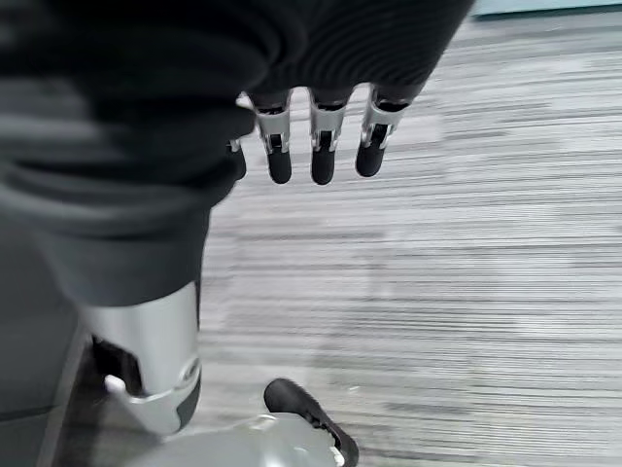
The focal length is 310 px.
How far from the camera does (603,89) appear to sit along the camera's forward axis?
2.157ft

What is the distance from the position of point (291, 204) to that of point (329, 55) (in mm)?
649

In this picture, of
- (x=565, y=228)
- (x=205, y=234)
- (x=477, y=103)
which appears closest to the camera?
(x=205, y=234)

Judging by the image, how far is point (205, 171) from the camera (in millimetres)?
64

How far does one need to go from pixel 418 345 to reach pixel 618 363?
12.12 inches

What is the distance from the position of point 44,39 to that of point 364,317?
603mm

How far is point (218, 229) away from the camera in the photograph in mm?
746

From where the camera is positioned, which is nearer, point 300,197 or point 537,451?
point 537,451

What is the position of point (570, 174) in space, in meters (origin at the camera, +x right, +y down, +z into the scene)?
(0.545, -0.146, 0.608)

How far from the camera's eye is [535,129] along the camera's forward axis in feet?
2.156

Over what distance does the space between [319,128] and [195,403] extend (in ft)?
0.470

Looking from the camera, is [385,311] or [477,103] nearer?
[385,311]

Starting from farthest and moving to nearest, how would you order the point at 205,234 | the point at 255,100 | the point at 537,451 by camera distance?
the point at 537,451
the point at 255,100
the point at 205,234

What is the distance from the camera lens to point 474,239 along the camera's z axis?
1.981 ft

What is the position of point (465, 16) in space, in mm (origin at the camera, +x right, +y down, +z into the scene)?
(41, -56, 74)

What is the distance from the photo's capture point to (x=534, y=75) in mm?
705

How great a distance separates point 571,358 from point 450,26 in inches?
25.29

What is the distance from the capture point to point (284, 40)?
65 mm

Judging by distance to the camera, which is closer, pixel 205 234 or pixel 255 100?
pixel 205 234

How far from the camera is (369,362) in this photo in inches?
22.30

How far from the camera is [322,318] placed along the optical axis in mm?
612

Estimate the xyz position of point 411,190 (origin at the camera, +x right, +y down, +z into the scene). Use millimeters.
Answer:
(251, -127, 669)

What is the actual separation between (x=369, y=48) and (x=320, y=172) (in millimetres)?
126
